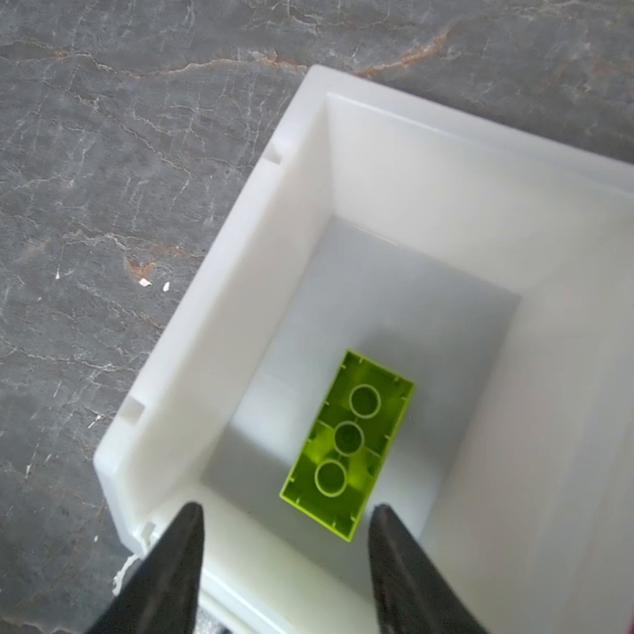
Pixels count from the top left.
Is the white bin @ (220, 275) on the left or right of the gripper as seen in the photo? Reply in plain English.
Looks like left.
Is the green brick @ (347, 441) on the left or right of the gripper as seen in the photo? Reply in plain English.
Looks like right.
Tell me the along-axis distance from the gripper's tips to the white bin @ (220, 275). Reply in plain English.
About 4.5 centimetres along the axis.
